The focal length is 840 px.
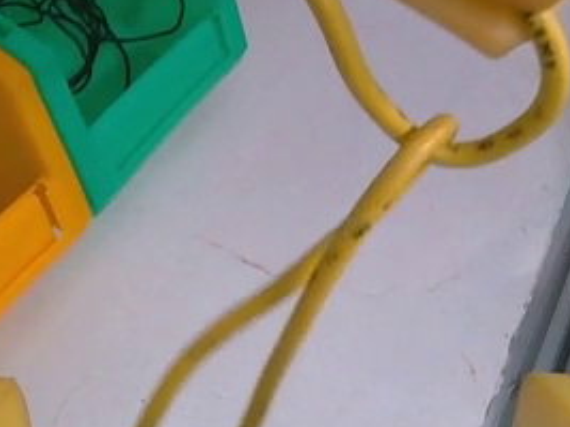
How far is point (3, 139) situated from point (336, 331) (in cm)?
15.7

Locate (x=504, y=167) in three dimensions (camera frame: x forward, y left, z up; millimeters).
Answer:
(449, -116, 25)

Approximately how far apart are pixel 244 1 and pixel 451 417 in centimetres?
23.1

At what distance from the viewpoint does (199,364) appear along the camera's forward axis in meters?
0.320

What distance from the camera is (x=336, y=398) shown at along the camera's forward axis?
0.342 m

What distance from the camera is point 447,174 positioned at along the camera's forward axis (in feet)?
1.410

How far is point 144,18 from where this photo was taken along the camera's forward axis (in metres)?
0.385

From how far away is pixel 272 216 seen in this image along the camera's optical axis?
14.75 inches

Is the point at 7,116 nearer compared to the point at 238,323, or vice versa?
the point at 7,116

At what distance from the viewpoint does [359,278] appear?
0.376 m

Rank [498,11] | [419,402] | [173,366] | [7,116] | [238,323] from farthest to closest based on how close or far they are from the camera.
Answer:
1. [419,402]
2. [238,323]
3. [173,366]
4. [7,116]
5. [498,11]

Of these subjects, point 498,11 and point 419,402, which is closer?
point 498,11

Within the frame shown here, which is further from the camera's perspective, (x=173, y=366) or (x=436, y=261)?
(x=436, y=261)

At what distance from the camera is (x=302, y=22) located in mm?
449

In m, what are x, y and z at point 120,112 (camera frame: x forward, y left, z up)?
(0.315, 0.062, 0.039)

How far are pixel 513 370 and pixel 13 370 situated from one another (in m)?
0.213

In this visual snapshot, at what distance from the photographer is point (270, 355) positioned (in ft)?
1.095

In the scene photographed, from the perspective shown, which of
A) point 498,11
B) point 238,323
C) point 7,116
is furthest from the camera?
point 238,323

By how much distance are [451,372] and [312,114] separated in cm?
13.8

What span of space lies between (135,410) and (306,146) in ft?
0.505

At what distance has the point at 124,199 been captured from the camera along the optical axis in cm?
35.0

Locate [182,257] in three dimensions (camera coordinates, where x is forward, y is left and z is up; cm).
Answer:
(34.7, 4.2, -1.7)

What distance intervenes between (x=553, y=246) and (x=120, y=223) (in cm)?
22.2
